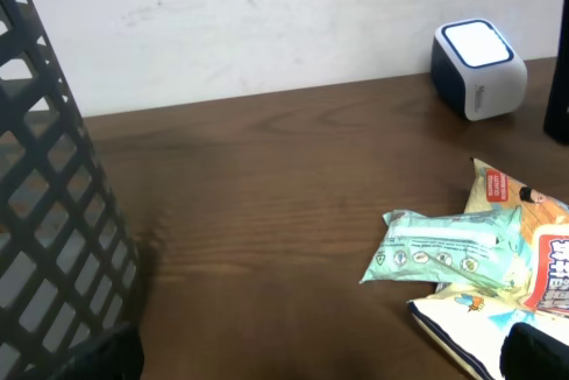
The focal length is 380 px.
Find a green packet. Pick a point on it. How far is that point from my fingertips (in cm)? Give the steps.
Where the fingertips would meet: at (315, 344), depth ≈ 9.5 cm
Green packet: at (460, 248), depth ≈ 28.3 cm
Ahead = object depth − fingertip depth = 28.3 − 9.5 = 18.8 cm
Right of the fingertips ≈ 10.6 cm
Down from the fingertips ≈ -0.5 cm
Distance = √(ahead² + right² + down²) = √(18.8² + 10.6² + (-0.5)²) = 21.6 cm
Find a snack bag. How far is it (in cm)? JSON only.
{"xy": [561, 297], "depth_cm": 25.7}
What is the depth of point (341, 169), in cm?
44.3
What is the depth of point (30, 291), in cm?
18.5
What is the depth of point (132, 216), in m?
0.416
